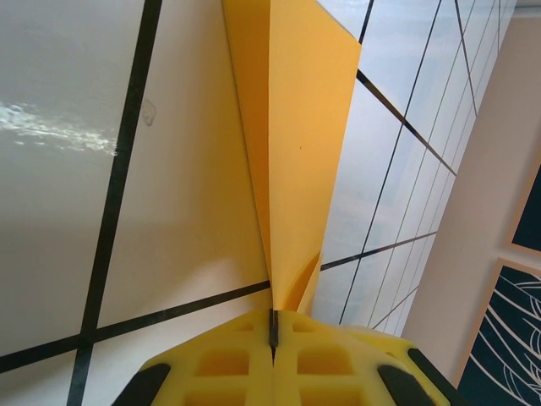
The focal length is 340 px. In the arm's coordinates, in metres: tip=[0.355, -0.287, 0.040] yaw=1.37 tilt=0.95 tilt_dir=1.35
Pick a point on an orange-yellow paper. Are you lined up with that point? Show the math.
Orange-yellow paper: pixel (296, 59)
Spot straight below the gripper: (200, 285)
Error right in the picture ≈ 0.048 m
Error up in the picture ≈ 0.065 m
Picture right, in the arm's axes = (cos(yaw), sin(yaw)) = (cos(1.37), sin(1.37)) = (0.199, 0.980)
Picture up, in the arm's axes = (-sin(yaw), cos(yaw)) = (-0.980, 0.199)
Move = error right * picture right + error up * picture up = 0.048 * (0.199, 0.980) + 0.065 * (-0.980, 0.199) = (-0.054, 0.060) m
New position = tip + move = (0.355, -0.287) + (-0.054, 0.060) = (0.301, -0.227) m
Distance to move = sqrt((-0.054)^2 + 0.060^2) = 0.081 m
Lined up (within 0.02 m)? 0.081 >= 0.02, so no
